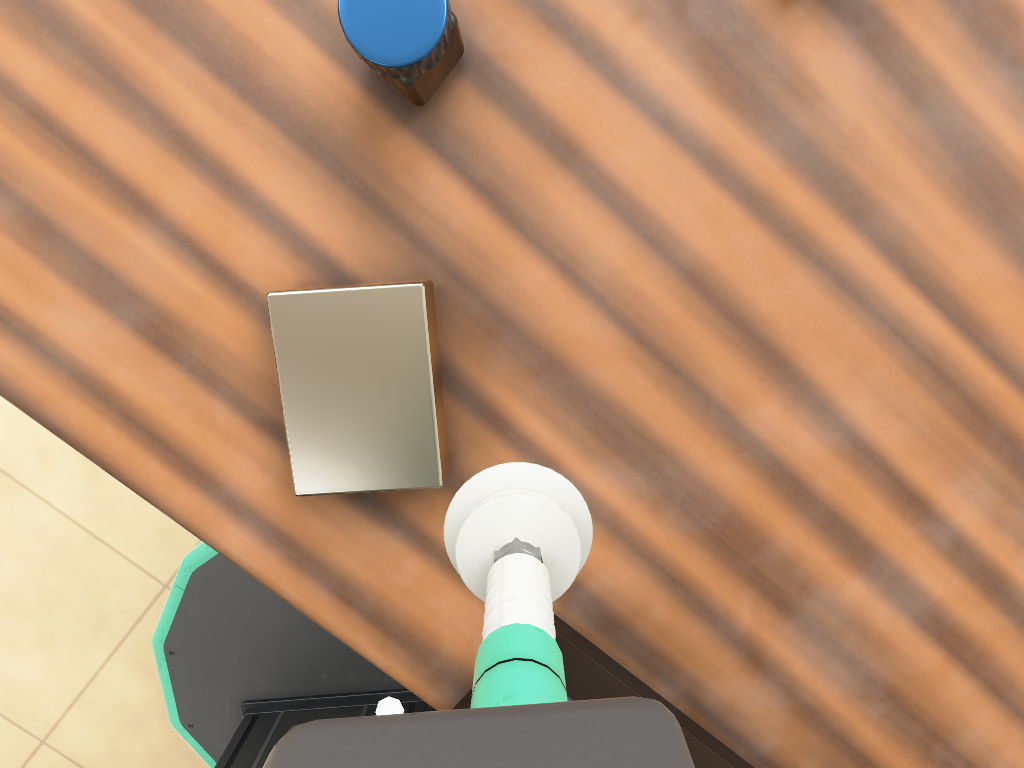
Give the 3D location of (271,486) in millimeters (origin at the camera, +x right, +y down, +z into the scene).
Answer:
(-118, 50, 301)

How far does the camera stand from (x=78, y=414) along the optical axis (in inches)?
11.57

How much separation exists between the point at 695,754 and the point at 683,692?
0.037 metres

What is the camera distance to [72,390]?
29.2cm

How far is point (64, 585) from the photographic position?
116.9 cm

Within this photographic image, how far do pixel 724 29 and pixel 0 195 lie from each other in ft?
1.065

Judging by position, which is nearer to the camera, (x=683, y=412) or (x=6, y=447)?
(x=683, y=412)

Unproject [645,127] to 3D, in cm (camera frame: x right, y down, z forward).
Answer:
(5.8, -11.1, 26.7)

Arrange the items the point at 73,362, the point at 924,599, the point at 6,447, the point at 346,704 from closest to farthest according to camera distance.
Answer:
the point at 73,362 < the point at 924,599 < the point at 346,704 < the point at 6,447

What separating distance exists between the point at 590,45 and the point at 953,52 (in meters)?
0.154

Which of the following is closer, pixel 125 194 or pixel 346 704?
pixel 125 194

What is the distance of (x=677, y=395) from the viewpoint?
0.290m

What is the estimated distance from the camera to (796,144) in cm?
26.8

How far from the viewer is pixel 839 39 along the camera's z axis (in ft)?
0.851

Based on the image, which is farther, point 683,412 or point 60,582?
point 60,582

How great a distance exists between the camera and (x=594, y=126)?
267 millimetres

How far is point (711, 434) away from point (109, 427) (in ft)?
0.948

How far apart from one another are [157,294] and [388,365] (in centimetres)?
11.9

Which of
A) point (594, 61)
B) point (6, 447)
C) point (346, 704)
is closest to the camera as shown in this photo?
point (594, 61)

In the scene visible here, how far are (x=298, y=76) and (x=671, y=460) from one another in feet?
0.791

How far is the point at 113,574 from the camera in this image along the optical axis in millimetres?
1164

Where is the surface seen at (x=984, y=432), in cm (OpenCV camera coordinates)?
(22.6, 2.3, 29.3)

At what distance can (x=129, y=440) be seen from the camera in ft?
0.972
